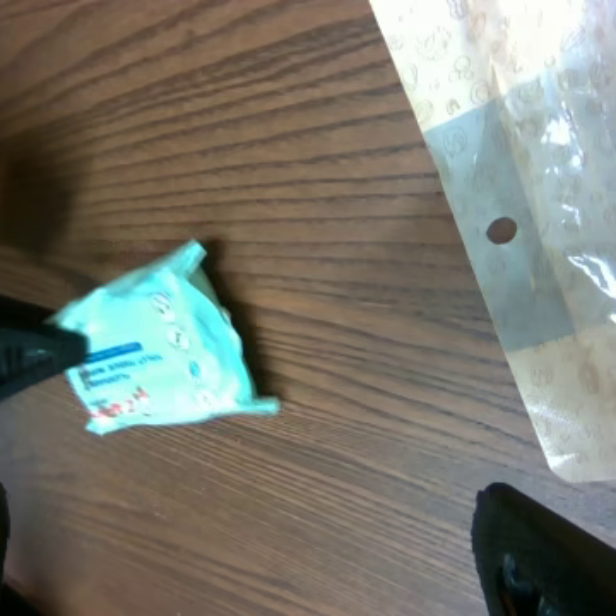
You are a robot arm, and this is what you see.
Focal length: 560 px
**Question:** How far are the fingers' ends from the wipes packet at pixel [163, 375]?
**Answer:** It measures 6.5 inches.

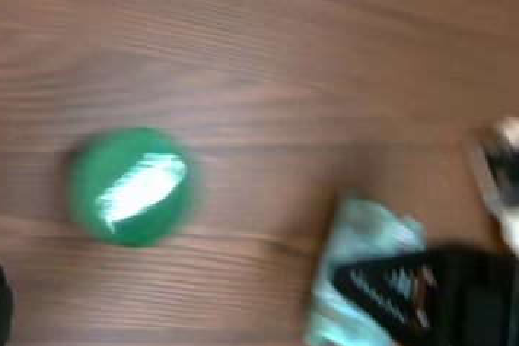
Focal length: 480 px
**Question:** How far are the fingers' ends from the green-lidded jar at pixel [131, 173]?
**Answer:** It measures 6.7 inches.

